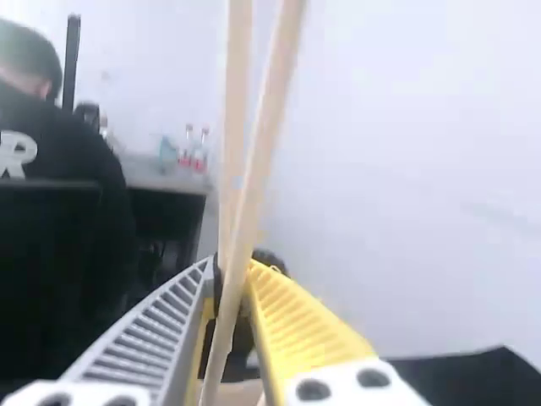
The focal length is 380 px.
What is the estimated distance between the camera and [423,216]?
905 millimetres

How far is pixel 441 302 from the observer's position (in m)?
0.831

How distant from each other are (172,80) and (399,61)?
4.355ft

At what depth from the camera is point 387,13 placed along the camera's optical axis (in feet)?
3.643

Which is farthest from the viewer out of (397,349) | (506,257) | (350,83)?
(350,83)

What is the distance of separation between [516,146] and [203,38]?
167.0 centimetres

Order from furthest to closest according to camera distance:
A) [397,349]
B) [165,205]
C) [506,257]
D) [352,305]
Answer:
[165,205] > [352,305] > [397,349] > [506,257]

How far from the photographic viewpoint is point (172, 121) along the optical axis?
81.27 inches

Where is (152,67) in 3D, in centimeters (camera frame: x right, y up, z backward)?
(-56.4, 68.1, -201.4)

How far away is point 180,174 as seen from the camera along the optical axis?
1.802 m

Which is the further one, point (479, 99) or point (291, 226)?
point (291, 226)

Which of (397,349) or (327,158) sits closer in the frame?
(397,349)

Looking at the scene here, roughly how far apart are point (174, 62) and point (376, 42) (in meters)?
1.219

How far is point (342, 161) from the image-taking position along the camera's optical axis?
1.178m

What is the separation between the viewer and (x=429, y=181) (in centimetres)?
90.7

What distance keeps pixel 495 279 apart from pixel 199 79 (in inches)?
67.36

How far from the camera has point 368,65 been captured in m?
1.143

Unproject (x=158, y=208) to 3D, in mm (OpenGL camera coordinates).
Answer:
(-432, -45, -1624)

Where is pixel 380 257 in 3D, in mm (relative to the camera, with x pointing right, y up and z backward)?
(309, -154, -989)

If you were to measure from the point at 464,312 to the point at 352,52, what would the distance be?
2.708ft

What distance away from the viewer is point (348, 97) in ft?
3.938

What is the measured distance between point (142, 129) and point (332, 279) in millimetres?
1395

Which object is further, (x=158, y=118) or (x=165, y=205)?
(x=158, y=118)
